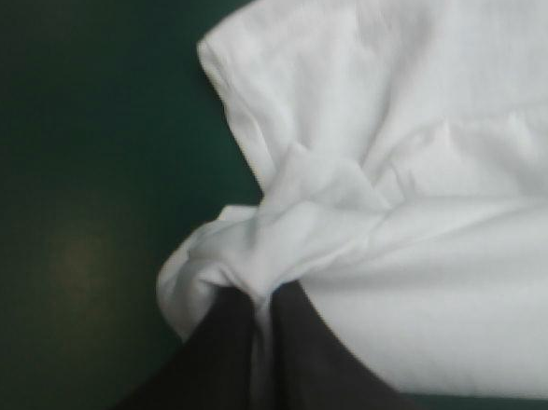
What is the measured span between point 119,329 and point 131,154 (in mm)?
82

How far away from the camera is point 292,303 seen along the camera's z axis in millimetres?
98

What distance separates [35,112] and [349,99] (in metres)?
0.146

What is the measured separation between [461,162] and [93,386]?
193mm

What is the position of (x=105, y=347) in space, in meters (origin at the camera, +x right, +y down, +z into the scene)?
(-0.078, 0.066, 0.219)

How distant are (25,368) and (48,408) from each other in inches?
0.83

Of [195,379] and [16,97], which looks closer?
[195,379]

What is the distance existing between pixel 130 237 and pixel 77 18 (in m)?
0.107

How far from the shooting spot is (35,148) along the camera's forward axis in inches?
8.51

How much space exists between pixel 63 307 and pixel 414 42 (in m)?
0.200

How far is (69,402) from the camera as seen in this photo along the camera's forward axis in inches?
8.60

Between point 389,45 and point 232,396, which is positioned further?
point 389,45

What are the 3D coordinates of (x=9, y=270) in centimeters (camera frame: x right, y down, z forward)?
(-12.4, 3.1, 21.7)

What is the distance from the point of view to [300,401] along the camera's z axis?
0.217 ft

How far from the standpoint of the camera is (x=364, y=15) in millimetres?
204

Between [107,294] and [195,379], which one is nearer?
[195,379]

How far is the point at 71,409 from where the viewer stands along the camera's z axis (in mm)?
220

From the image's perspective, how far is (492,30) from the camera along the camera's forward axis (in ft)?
0.673

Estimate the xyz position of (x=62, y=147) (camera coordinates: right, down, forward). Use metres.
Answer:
(-0.100, -0.027, 0.216)

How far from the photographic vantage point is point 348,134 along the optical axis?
7.88 inches

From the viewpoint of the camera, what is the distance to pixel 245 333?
0.288 ft
